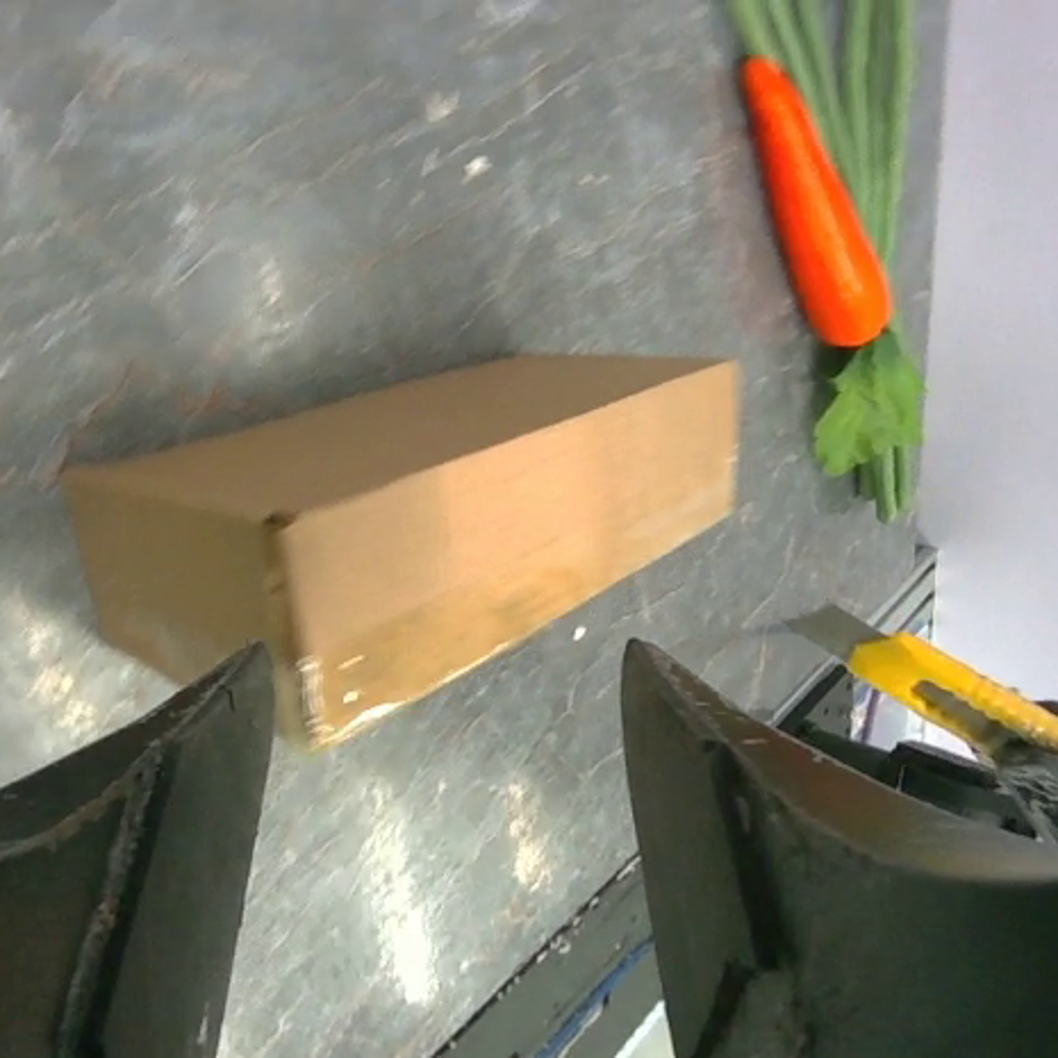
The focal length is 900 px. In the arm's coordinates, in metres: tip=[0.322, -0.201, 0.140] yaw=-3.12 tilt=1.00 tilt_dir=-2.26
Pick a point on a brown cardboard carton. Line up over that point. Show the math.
Brown cardboard carton: at (394, 533)
Where the gripper would land: (315, 626)
Offset right in the image ≈ 0.020 m
Offset up in the image ≈ 0.016 m
Image right, in the arm's axes = (cos(yaw), sin(yaw)) = (cos(-3.12), sin(-3.12)) = (-1.000, -0.022)
Image up, in the arm's axes = (-sin(yaw), cos(yaw)) = (0.022, -1.000)
Move = offset right · image right + offset up · image up = 0.020 · (-1.000, -0.022) + 0.016 · (0.022, -1.000) = (-0.020, -0.016) m
Goal = tip + move = (0.322, -0.201) + (-0.020, -0.016) = (0.302, -0.217) m
Distance to move = √((-0.020)² + (-0.016)²) = 0.026 m
Already lined up (within 0.02 m)? 0.026 ≥ 0.02, so no
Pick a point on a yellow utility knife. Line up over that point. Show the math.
Yellow utility knife: at (902, 665)
Where the gripper would land: (315, 626)
Offset right in the image ≈ 0.157 m
Offset up in the image ≈ -0.032 m
Image right, in the arm's axes = (cos(yaw), sin(yaw)) = (cos(-3.12), sin(-3.12)) = (-1.000, -0.022)
Image up, in the arm's axes = (-sin(yaw), cos(yaw)) = (0.022, -1.000)
Move = offset right · image right + offset up · image up = 0.157 · (-1.000, -0.022) + (-0.032) · (0.022, -1.000) = (-0.158, 0.029) m
Goal = tip + move = (0.322, -0.201) + (-0.158, 0.029) = (0.164, -0.172) m
Distance to move = √((-0.158)² + 0.029²) = 0.161 m
Already lined up (within 0.02 m)? 0.161 ≥ 0.02, so no
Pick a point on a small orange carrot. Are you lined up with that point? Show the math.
Small orange carrot: at (836, 271)
Where the gripper would land: (315, 626)
Offset right in the image ≈ 0.391 m
Offset up in the image ≈ 0.106 m
Image right, in the arm's axes = (cos(yaw), sin(yaw)) = (cos(-3.12), sin(-3.12)) = (-1.000, -0.022)
Image up, in the arm's axes = (-sin(yaw), cos(yaw)) = (0.022, -1.000)
Move = offset right · image right + offset up · image up = 0.391 · (-1.000, -0.022) + 0.106 · (0.022, -1.000) = (-0.389, -0.115) m
Goal = tip + move = (0.322, -0.201) + (-0.389, -0.115) = (-0.067, -0.316) m
Distance to move = √((-0.389)² + (-0.115)²) = 0.406 m
Lined up (within 0.02 m)? 0.406 ≥ 0.02, so no
